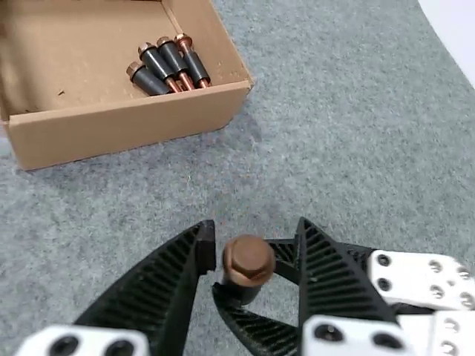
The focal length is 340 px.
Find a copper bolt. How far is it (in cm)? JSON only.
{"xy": [248, 256], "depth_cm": 13.1}
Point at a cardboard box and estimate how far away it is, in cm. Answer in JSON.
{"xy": [60, 99], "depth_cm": 31.4}
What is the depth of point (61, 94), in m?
0.316
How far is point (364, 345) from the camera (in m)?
0.071
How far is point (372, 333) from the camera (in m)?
0.072
